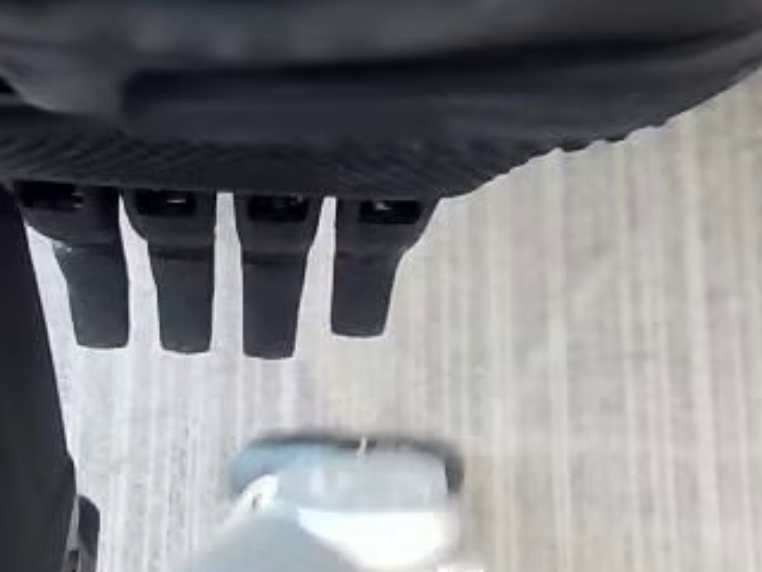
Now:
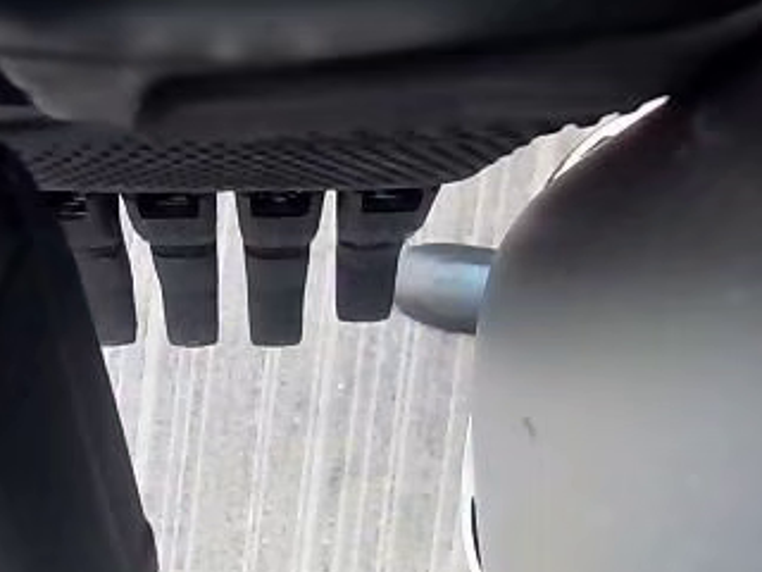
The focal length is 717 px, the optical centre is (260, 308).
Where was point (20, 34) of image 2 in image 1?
on the gripper
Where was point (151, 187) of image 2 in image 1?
on the gripper
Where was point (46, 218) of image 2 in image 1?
on the gripper
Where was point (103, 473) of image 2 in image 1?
on the gripper
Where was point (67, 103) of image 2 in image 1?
on the gripper
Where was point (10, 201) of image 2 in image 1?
on the gripper
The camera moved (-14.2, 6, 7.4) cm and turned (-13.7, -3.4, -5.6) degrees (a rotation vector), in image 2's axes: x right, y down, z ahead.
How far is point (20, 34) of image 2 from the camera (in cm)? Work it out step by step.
Same point in image 1: it moves with the camera, so can't triangulate
Depth ≈ 5.2 cm
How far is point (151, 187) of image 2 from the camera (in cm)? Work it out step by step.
Same point in image 1: it moves with the camera, so can't triangulate
Depth ≈ 9.2 cm
